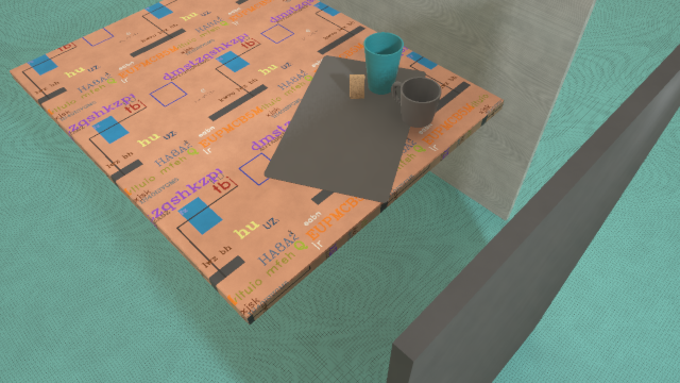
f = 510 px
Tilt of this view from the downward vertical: 39 deg
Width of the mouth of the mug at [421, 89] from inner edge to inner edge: 7.5 centimetres
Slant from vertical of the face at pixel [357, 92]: 0 deg
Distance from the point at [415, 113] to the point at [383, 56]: 13.3 centimetres
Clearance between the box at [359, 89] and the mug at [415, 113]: 5.8 centimetres
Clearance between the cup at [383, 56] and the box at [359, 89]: 1.6 centimetres
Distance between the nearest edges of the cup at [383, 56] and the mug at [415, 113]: 2.5 centimetres
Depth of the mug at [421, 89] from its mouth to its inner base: 6.7 centimetres
